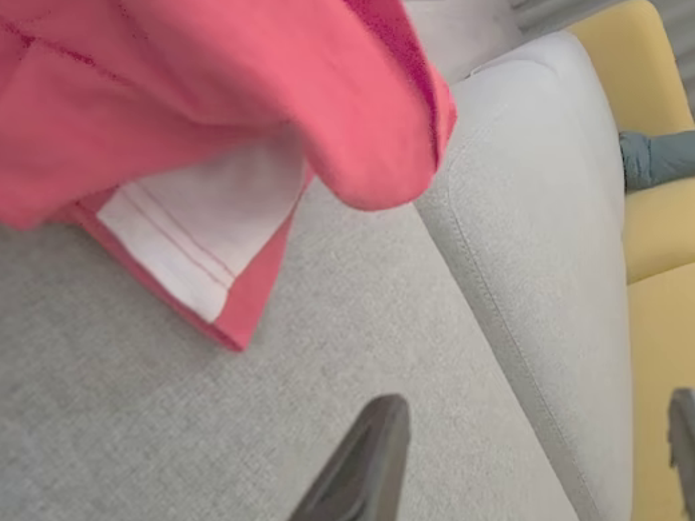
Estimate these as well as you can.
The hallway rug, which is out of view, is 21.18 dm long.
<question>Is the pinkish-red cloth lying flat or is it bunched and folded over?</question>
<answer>Bunched and folded over</answer>
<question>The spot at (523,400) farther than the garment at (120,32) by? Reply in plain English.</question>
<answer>The range offset of the spot at (523,400) beyond the garment at (120,32) is 49.8 centimeters.</answer>
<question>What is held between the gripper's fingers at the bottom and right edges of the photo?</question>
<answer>Nothing visible</answer>
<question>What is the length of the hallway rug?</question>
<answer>The hallway rug is 21.18 dm long.</answer>
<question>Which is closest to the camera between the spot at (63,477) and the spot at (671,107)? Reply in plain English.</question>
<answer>Between the spot at (671,107) and the spot at (63,477), the nearer to the camera turns out to be the spot at (63,477).</answer>
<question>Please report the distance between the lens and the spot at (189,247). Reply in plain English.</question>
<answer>The z-distance from the camera to the spot at (189,247) is 21.8 centimeters.</answer>
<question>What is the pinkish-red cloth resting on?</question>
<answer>The pinkish-red cloth is on a light grey upholstered surface.</answer>
